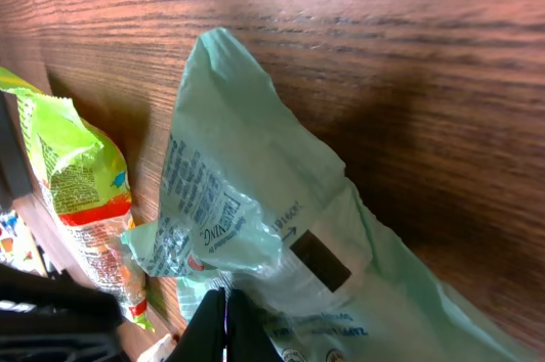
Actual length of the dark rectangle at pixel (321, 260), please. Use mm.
12 mm
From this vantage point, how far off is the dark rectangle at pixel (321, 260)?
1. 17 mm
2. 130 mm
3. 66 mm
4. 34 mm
3
